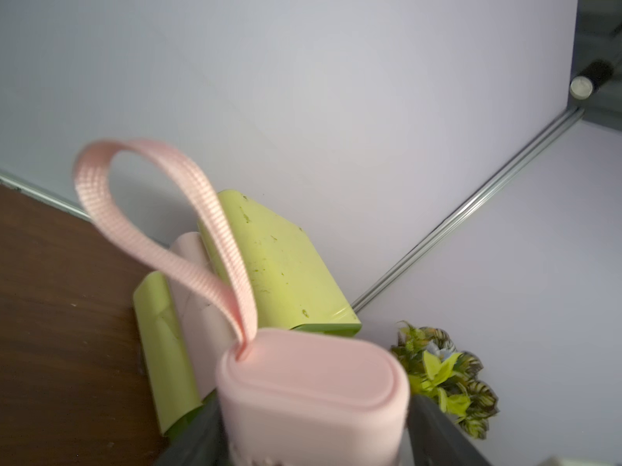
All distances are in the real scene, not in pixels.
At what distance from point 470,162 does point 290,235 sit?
2.028 feet

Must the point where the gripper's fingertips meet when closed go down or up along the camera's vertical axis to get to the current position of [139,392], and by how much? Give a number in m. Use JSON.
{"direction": "down", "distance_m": 0.124}

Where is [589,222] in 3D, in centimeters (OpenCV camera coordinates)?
(66.4, -2.3, 61.4)

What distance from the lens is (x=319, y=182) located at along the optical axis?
612mm

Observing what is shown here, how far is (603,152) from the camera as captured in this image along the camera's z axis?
0.664 m

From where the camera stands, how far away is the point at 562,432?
19.16 inches

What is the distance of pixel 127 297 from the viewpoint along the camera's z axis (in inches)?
15.34

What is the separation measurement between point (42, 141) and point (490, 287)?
3.149 feet

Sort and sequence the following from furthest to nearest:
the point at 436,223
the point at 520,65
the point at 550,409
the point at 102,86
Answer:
1. the point at 436,223
2. the point at 520,65
3. the point at 550,409
4. the point at 102,86

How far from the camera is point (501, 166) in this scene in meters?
0.783

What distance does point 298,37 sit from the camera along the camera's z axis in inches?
17.38

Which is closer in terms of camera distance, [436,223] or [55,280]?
[55,280]

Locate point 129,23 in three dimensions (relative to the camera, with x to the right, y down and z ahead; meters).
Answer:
(-0.240, -0.259, 0.370)

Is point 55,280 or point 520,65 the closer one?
point 55,280

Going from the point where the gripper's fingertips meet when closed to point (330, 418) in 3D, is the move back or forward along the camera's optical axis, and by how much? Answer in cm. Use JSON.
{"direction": "back", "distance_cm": 3.3}

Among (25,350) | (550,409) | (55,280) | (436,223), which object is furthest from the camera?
(436,223)

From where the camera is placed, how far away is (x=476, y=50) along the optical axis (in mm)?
558

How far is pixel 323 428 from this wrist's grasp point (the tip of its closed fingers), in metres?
0.035

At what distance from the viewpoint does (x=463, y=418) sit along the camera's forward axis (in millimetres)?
527

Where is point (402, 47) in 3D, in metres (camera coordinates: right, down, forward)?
(0.170, -0.319, 0.505)

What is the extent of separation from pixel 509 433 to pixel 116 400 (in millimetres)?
732

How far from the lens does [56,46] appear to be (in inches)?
14.13

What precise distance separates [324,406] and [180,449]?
39 millimetres

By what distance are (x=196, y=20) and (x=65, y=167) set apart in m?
0.297

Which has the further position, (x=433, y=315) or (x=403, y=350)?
(x=433, y=315)

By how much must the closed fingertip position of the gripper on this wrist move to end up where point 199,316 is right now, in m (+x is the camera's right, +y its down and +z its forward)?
(-0.125, 0.031, 0.195)
